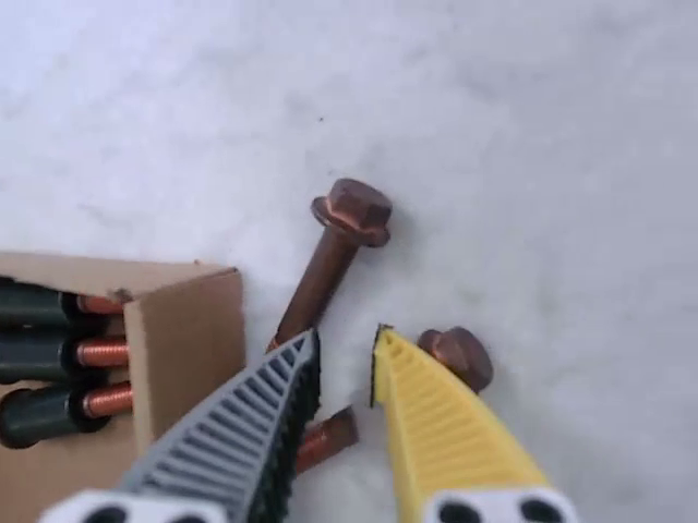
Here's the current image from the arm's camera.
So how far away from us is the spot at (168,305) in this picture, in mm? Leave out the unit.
118
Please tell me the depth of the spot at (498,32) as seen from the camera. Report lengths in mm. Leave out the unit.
112
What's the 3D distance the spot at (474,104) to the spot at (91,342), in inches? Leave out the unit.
5.2
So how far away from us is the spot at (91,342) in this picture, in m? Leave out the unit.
0.154
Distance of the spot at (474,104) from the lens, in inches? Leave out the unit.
4.6
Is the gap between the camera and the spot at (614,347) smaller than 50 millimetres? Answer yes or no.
No.
